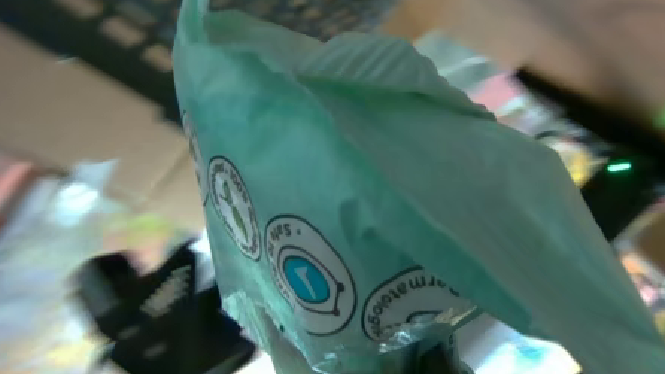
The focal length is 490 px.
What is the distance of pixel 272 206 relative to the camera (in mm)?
89

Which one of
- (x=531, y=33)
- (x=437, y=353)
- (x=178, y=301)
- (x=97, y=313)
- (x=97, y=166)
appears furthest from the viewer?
(x=97, y=166)

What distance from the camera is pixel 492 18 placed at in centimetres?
49.0

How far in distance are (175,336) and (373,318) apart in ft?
0.82

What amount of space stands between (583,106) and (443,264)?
0.47 m

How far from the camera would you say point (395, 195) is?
7.7cm

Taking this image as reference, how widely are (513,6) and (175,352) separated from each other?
1.230ft

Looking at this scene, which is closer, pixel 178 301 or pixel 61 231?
pixel 178 301

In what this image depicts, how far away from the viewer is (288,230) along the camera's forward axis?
0.286 ft

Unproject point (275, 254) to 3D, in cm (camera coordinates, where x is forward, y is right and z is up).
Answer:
(8.9, -1.0, -1.2)

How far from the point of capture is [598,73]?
38.0cm

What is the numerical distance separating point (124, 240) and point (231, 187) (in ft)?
3.01

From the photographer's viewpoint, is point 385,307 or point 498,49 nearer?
point 385,307

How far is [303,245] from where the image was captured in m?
0.09

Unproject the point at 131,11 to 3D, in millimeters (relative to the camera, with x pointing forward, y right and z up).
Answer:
(408, -160, 141)

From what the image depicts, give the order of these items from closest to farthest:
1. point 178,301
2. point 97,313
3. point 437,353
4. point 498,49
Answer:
point 437,353 < point 178,301 < point 97,313 < point 498,49

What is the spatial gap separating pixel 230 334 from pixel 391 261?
0.27m

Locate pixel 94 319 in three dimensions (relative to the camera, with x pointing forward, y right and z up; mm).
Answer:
(344, -159, -90)

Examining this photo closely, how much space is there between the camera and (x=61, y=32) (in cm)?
39.8

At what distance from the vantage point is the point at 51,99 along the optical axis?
79.9 cm

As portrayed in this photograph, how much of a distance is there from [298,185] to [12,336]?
1055mm

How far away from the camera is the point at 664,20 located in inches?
9.35
